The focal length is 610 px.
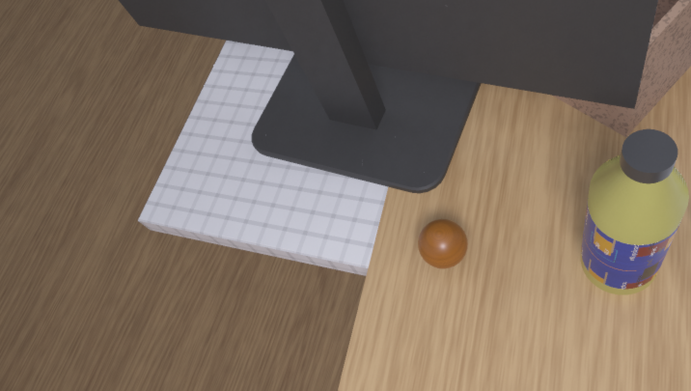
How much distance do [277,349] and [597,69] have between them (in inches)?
40.33

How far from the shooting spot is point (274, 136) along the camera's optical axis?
0.65 metres

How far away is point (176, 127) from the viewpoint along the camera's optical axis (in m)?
1.70

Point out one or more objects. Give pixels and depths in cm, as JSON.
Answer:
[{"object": "monitor", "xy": [403, 25], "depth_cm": 48.8}, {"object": "bottle", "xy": [633, 213], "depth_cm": 37.1}]

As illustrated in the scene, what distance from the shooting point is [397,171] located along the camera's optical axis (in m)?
0.58

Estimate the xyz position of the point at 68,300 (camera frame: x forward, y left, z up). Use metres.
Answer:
(1.530, 0.686, -0.260)

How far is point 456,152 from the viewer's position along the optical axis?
1.918 ft

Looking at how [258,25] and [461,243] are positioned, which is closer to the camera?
[461,243]

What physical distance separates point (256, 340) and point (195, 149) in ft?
2.46

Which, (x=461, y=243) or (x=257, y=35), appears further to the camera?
(x=257, y=35)

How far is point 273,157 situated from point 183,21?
0.17 meters

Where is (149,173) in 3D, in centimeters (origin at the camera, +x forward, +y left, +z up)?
(165.1, 52.8, 6.0)

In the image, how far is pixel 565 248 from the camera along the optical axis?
51.1cm

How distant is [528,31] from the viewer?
435 mm

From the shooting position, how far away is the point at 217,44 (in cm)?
181.1

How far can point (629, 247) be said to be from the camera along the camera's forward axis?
39.9cm

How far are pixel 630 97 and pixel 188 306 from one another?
1.18m
